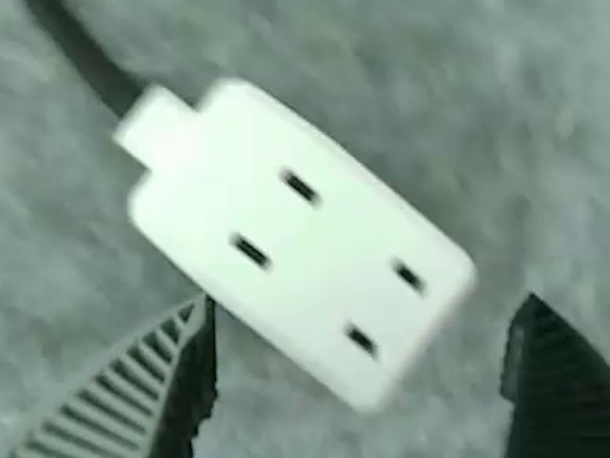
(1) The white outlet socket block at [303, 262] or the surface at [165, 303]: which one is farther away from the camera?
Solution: The surface at [165, 303].
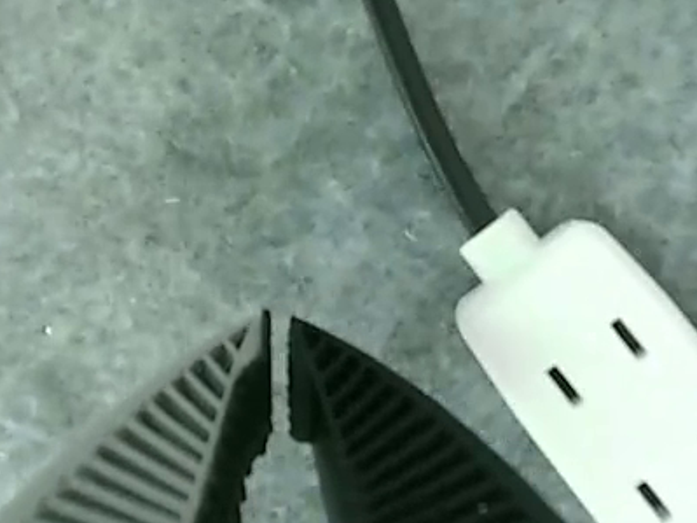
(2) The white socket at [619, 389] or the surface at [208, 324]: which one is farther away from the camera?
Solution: The surface at [208, 324].
